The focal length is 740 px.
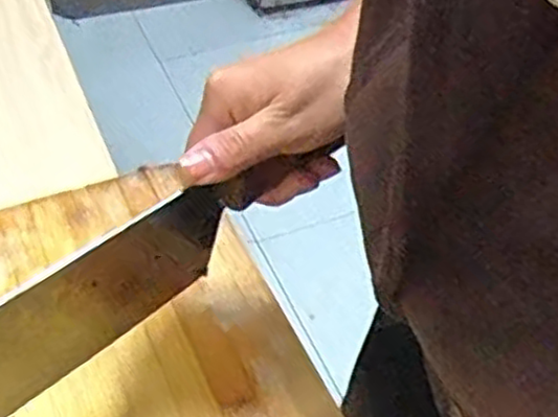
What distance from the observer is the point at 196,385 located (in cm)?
42.5

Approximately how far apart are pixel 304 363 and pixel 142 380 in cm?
9.6

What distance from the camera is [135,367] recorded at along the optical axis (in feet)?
1.382

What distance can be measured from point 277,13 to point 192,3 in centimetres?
21.9

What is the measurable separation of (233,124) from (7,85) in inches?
16.07

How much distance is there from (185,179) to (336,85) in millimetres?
80

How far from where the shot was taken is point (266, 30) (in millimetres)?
1833

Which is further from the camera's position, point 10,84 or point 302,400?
point 10,84

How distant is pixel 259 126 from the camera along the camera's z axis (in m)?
0.324

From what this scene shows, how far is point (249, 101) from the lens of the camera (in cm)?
33.1

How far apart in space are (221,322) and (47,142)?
1.203ft

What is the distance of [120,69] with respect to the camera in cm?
188.3

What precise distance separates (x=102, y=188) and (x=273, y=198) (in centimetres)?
19.1

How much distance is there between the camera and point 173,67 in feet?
5.850

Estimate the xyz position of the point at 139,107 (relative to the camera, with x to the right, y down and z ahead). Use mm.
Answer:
(-371, -272, 1937)

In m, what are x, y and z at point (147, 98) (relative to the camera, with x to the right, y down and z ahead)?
(-0.352, -0.295, 1.939)

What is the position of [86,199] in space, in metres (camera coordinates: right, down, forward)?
(-0.134, -0.006, 0.503)

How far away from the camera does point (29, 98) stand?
2.259ft

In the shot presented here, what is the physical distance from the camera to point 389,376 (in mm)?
640
